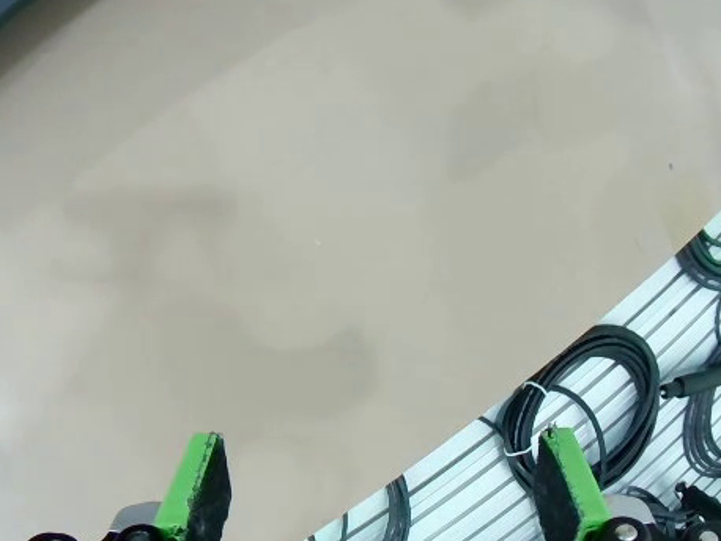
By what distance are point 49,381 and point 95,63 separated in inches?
6.47

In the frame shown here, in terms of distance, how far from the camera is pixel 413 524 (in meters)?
0.495

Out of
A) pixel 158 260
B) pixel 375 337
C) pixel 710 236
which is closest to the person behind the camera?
pixel 158 260

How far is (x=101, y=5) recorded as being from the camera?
0.777ft

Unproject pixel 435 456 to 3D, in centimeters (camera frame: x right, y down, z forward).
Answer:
(6.7, 16.6, 48.5)

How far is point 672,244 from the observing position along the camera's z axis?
13.04 inches

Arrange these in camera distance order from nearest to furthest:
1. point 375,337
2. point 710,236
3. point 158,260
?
point 158,260
point 375,337
point 710,236

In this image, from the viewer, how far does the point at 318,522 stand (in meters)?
0.315

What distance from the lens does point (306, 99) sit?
26.7 centimetres

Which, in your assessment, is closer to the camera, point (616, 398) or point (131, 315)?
point (131, 315)

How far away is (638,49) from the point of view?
299mm

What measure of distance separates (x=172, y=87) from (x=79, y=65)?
0.162 feet

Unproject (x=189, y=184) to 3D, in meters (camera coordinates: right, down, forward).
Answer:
(-0.082, -0.042, 0.264)

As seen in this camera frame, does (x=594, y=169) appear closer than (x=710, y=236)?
Yes

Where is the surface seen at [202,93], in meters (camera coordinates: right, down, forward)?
(-0.076, -0.085, 0.256)

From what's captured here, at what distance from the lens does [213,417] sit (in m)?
0.288

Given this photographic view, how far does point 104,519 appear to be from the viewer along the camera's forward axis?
287 millimetres

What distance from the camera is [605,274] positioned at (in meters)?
0.323

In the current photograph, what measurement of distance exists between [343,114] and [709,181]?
248 mm

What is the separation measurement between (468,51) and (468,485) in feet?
1.268

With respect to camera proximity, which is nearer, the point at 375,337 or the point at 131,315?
the point at 131,315

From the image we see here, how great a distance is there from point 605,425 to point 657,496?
158 mm

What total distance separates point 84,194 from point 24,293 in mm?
61
